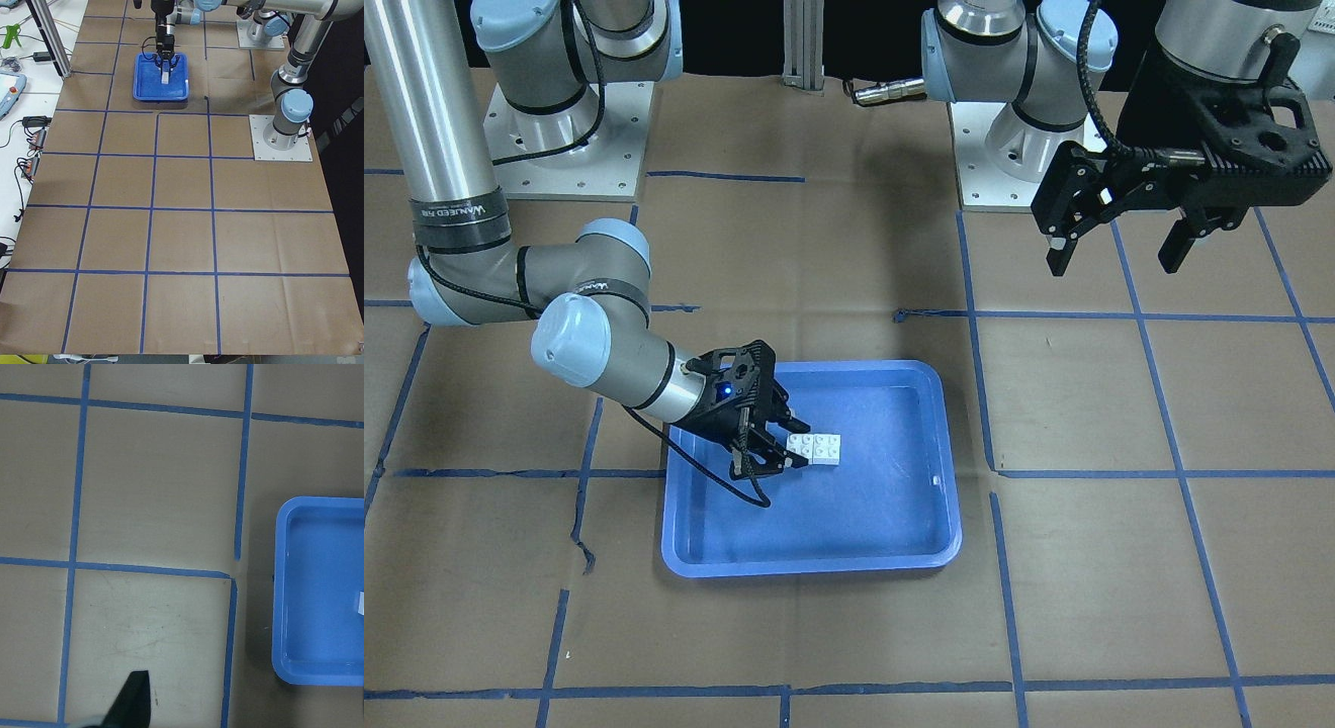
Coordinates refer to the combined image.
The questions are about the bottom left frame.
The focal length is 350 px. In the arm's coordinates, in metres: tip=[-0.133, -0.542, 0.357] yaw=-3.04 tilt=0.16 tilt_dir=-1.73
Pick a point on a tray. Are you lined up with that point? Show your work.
Tray: at (320, 553)
Going straight down, the gripper lands at: (233, 596)
Offset right in the image: about 0.134 m
Offset up in the image: about 0.060 m
Image right, in the arm's axes = (cos(yaw), sin(yaw)) = (cos(-3.04), sin(-3.04)) = (-0.995, -0.101)
Image up, in the arm's axes = (-sin(yaw), cos(yaw)) = (0.101, -0.995)
Move = offset right * image right + offset up * image up = 0.134 * (-0.995, -0.101) + 0.060 * (0.101, -0.995) = (-0.127, -0.073) m
New position = tip + move = (-0.133, -0.542) + (-0.127, -0.073) = (-0.260, -0.615) m
Distance to move = sqrt((-0.127)^2 + (-0.073)^2) = 0.146 m
Lined up (within 0.02 m)? 0.146 >= 0.02, so no
